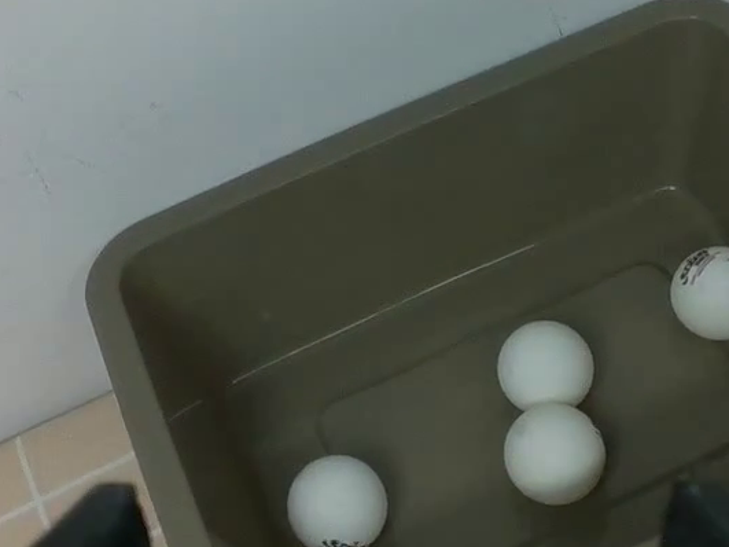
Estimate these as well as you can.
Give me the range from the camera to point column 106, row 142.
The depth of point column 106, row 142 is 47.0 cm.
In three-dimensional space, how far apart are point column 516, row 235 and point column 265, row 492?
Between point column 516, row 235 and point column 265, row 492, the distance is 16.8 cm.
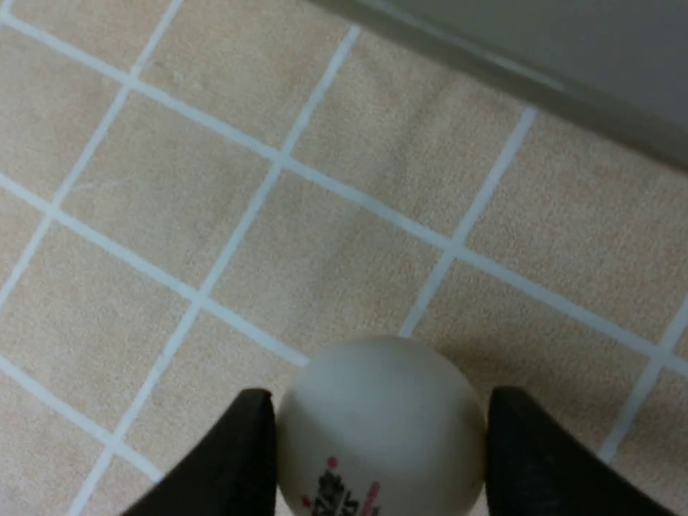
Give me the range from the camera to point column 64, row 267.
The depth of point column 64, row 267 is 16.3 cm.
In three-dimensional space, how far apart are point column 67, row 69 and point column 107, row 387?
Between point column 67, row 69 and point column 107, row 387, the distance is 8.5 cm.
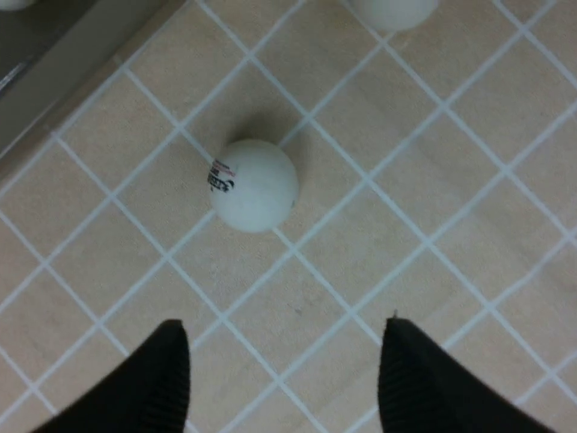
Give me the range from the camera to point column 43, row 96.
The depth of point column 43, row 96 is 16.8 cm.
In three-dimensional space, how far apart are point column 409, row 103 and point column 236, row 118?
Between point column 409, row 103 and point column 236, row 118, the distance is 8.1 cm.
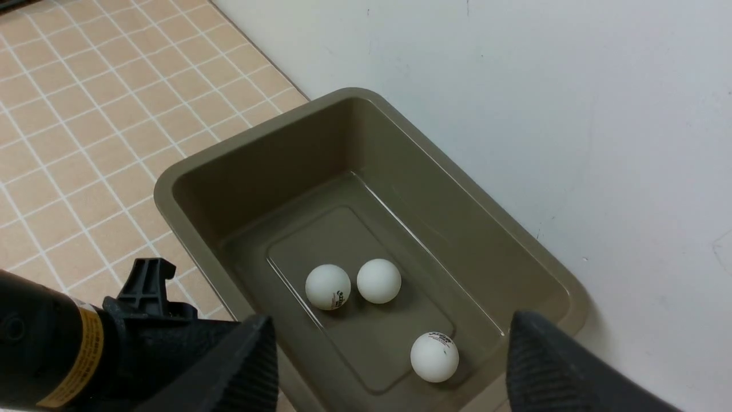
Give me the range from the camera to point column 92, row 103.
The depth of point column 92, row 103 is 57.9 cm.
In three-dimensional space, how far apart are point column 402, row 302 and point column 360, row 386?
Between point column 402, row 302 and point column 360, row 386, the distance is 8.9 cm.
